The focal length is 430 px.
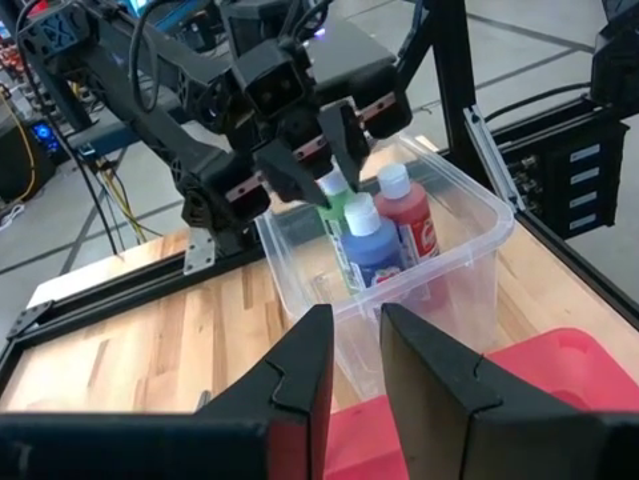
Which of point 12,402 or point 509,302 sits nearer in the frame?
point 509,302

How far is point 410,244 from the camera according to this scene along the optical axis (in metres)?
0.398

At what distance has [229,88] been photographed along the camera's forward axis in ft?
1.377

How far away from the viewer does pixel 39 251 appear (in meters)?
3.067

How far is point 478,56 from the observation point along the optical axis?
3288 millimetres

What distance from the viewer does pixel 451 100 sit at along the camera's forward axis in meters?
0.564

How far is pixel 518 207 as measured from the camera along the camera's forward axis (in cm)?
54.4

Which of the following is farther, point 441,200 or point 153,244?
point 153,244

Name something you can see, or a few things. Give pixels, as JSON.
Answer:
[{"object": "clear bin", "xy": [474, 234]}]

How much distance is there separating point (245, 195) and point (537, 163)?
0.469 m

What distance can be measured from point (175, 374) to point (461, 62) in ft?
1.695

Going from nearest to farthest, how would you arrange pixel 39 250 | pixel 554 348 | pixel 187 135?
1. pixel 554 348
2. pixel 187 135
3. pixel 39 250

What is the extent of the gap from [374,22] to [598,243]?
11.792ft

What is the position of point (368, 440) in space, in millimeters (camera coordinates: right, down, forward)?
(40, 165, 352)

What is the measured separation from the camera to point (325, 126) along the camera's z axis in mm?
347

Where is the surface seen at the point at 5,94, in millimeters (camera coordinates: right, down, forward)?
(-3228, -1501, 4389)

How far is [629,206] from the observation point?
5.345 ft

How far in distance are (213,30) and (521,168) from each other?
38.14 inches
